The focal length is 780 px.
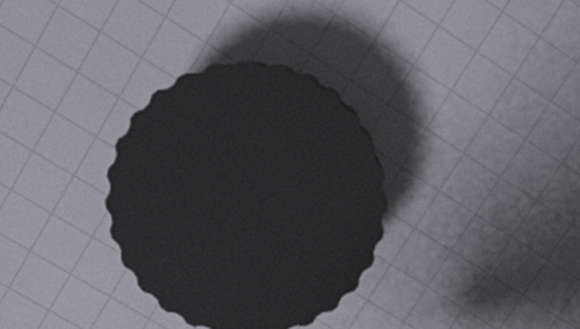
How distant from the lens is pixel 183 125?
132 millimetres

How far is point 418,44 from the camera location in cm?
15.2

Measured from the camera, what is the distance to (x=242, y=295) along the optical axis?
0.135 m

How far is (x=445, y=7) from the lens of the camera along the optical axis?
151mm

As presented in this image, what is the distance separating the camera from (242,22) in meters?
0.154

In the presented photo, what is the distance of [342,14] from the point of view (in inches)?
6.00

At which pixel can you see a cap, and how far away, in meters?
[246,198], 0.133 meters

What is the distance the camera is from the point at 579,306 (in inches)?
6.16

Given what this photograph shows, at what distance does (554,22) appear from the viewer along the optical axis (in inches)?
5.91
